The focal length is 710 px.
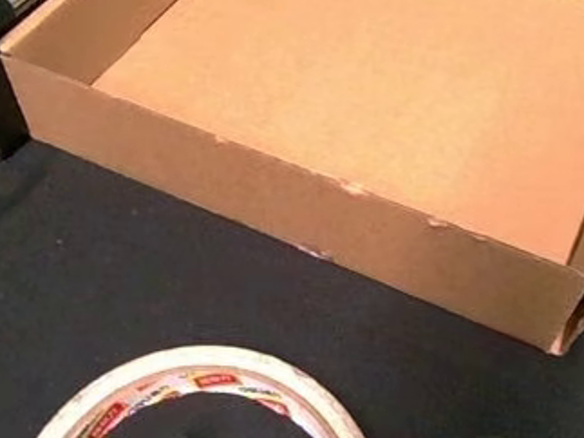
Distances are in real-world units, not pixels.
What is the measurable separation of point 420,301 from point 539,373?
1.58 inches

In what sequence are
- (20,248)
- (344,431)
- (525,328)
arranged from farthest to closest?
(20,248), (525,328), (344,431)

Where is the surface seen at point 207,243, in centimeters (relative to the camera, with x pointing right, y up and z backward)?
(-2.7, -0.8, -23.1)

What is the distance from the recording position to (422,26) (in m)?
0.303

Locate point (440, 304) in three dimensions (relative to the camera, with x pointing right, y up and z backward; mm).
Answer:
(45, -26, -213)

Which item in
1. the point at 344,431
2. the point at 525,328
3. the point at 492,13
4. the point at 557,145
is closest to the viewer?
the point at 344,431

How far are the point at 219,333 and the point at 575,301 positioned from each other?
0.327 ft

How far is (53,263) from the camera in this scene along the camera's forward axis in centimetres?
22.7

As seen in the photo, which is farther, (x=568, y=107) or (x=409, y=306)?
(x=568, y=107)

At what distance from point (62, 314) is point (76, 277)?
0.013 m

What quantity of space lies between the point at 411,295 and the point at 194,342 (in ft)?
0.220

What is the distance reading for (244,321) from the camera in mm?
212

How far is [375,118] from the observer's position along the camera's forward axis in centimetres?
26.6

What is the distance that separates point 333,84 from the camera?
27.8 cm

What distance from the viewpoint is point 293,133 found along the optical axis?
26.1 cm

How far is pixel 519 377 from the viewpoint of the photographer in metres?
0.199

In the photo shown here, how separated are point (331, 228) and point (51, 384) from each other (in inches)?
3.61

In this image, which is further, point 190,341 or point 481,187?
point 481,187

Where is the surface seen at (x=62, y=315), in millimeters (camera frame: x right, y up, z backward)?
(-69, -29, -214)

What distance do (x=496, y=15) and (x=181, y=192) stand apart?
0.533 feet

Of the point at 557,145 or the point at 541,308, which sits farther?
the point at 557,145

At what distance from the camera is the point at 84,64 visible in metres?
0.270

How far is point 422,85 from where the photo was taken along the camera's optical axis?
27.7 cm
